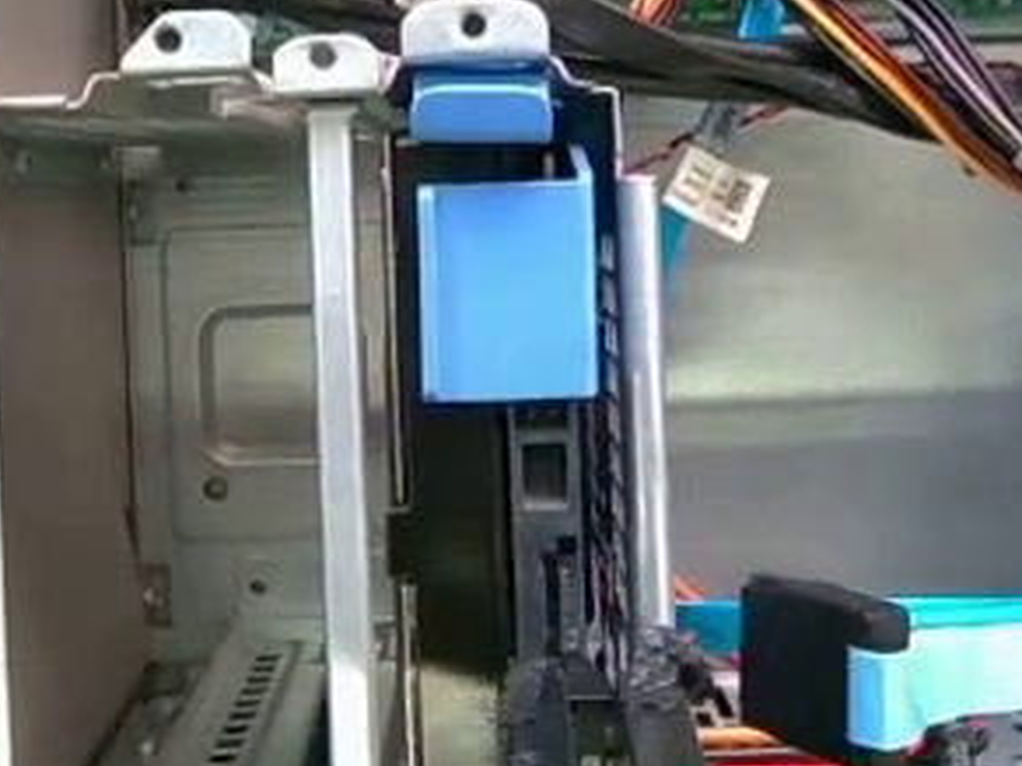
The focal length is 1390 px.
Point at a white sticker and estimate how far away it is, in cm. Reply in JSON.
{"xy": [712, 194], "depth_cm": 26.8}
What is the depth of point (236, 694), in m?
0.278
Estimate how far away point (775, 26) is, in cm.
26.8
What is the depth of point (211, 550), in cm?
31.5
